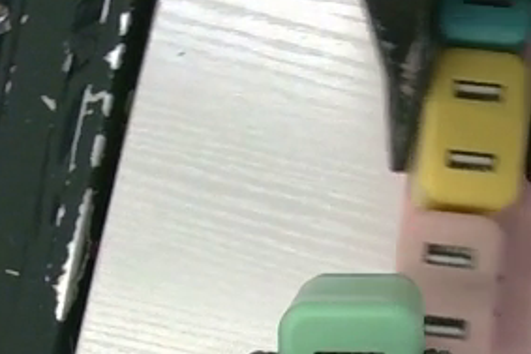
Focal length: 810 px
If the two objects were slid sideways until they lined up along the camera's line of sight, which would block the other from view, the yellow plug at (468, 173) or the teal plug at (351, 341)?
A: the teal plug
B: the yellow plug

A

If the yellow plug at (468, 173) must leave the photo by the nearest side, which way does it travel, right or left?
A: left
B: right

B

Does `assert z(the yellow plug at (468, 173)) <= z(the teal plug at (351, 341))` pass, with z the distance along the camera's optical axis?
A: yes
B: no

B

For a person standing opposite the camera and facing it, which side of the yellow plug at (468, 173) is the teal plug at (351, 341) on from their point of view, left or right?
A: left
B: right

B

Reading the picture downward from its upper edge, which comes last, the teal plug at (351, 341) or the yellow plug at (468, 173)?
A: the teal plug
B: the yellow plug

A

